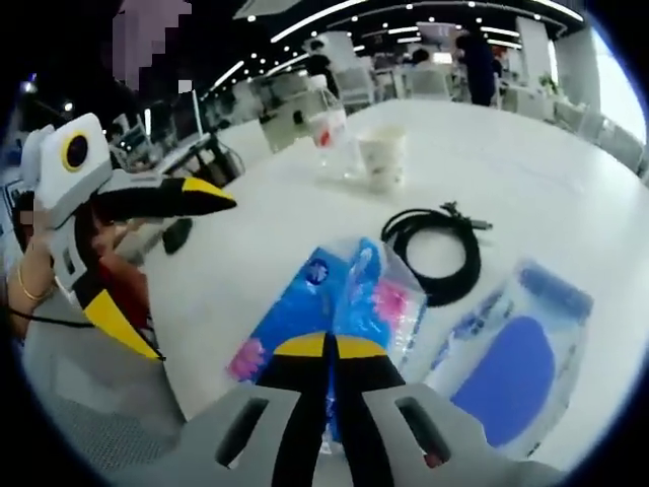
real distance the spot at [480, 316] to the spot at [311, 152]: 487 millimetres.
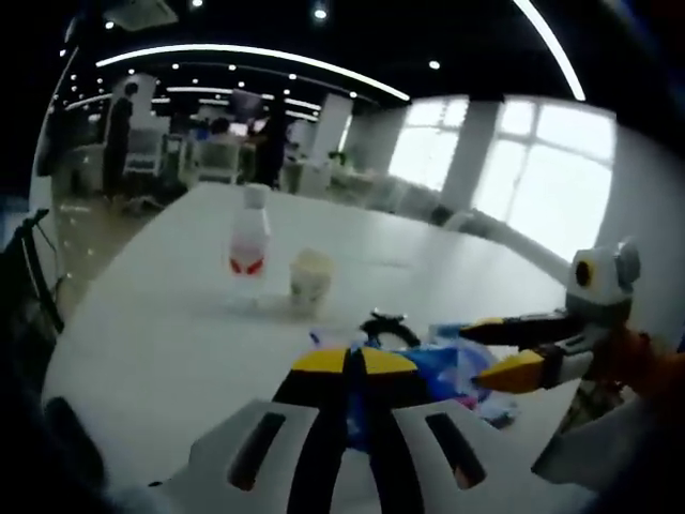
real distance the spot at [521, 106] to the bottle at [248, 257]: 3368 millimetres.
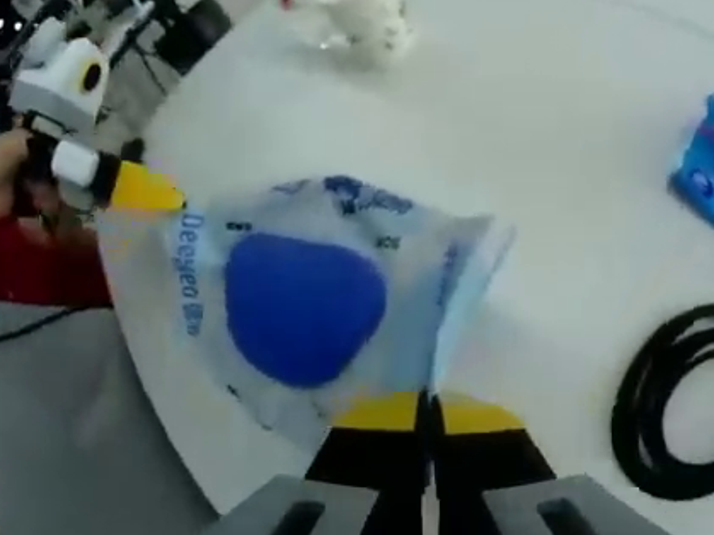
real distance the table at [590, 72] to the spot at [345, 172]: 203 millimetres.
